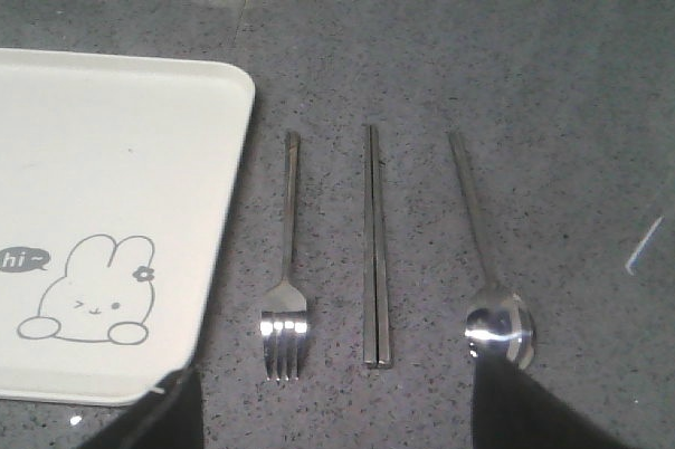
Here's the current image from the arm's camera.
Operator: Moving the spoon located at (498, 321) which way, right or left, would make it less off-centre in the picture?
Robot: left
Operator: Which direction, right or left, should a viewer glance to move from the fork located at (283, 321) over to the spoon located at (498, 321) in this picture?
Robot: right
